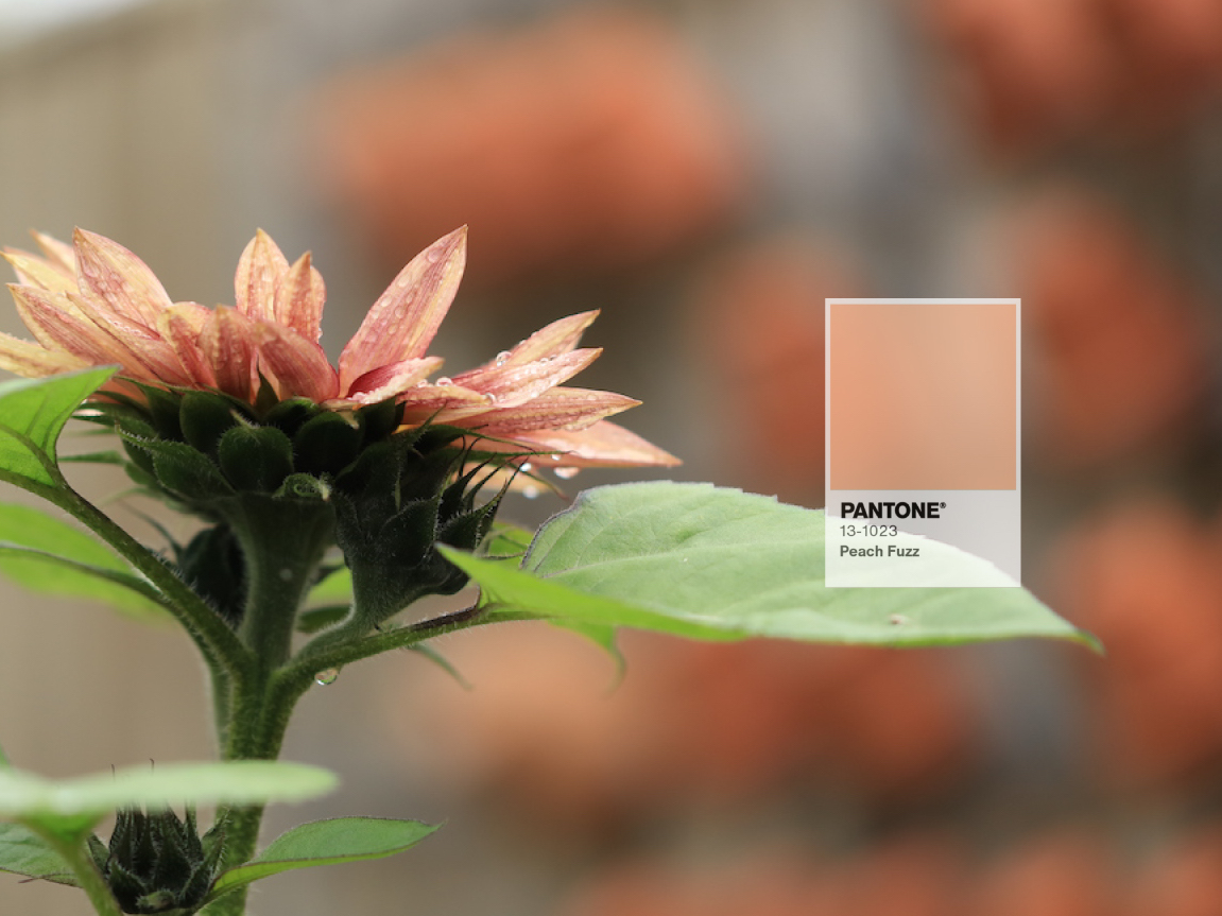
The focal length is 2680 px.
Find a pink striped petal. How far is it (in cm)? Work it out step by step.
Location: (552, 413)
Edge pixels: (458, 424), (635, 400)
Size in pixels = sqrt((635 - 458)^2 + (424 - 400)^2) = 179 px
Physical size ≈ 2.8 cm
Depth = focal length * physical size / size in pixels = 2680 * 2.8 / 179 = 41.9 cm
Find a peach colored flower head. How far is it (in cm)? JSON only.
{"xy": [292, 349], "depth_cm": 40.7}
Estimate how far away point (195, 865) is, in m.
0.416
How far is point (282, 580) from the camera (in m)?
0.443
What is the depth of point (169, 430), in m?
0.428
